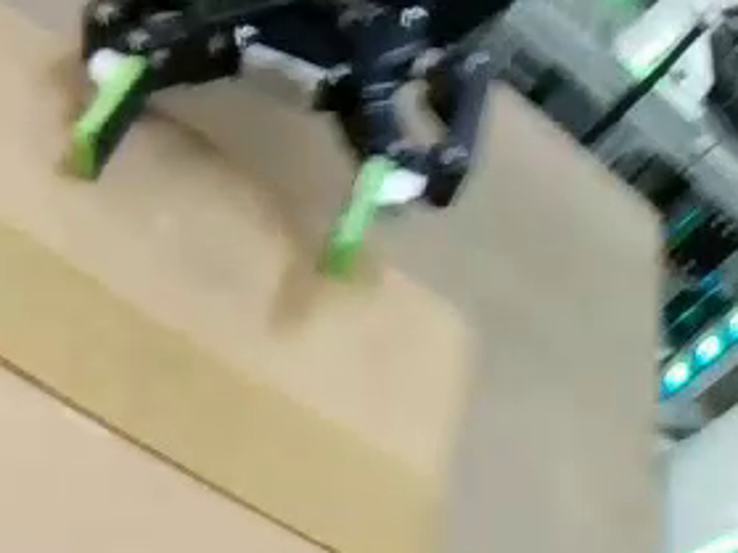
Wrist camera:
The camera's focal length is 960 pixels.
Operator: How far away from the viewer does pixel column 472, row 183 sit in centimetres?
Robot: 70.1
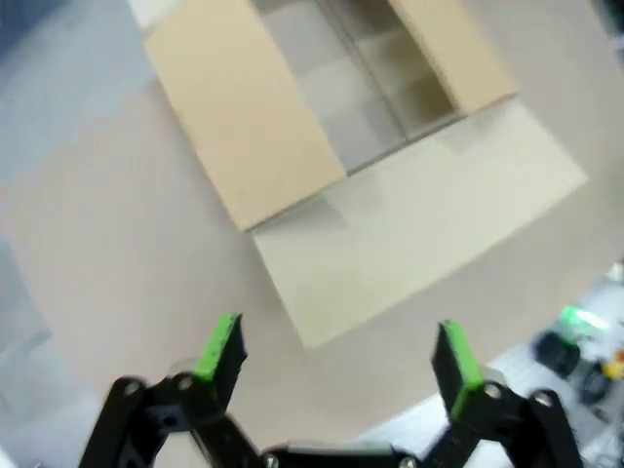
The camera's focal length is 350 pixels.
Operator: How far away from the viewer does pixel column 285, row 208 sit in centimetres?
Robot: 31.1
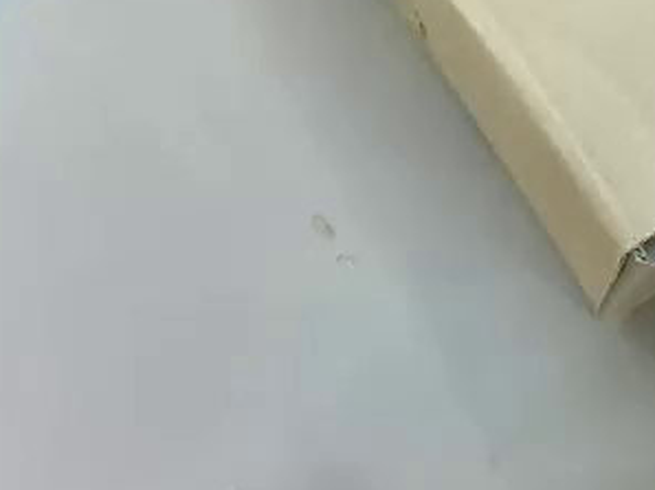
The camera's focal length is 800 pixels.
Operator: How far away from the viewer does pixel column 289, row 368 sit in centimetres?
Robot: 25.0
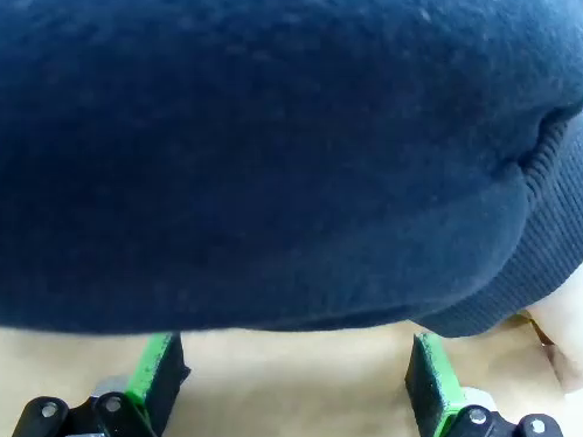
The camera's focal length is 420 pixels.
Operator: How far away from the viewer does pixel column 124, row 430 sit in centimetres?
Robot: 10.6
